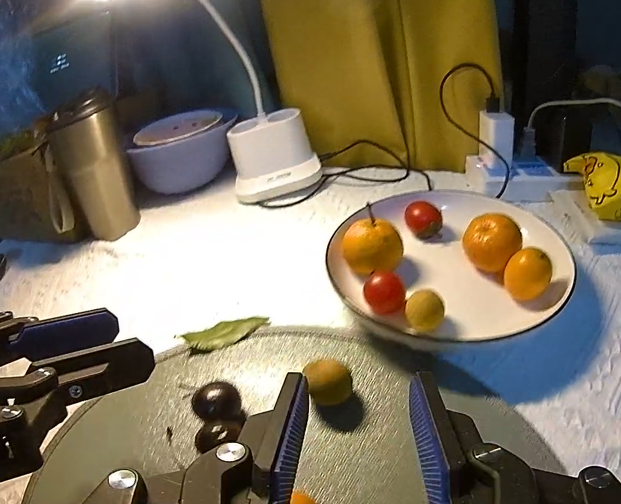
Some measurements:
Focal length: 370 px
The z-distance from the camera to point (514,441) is 14.7 cm.
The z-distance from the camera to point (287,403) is 9.8 cm.
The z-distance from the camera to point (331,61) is 38.1 cm.
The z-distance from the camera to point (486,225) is 23.9 cm.
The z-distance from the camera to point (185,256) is 34.2 cm.
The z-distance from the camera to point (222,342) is 24.1 cm.
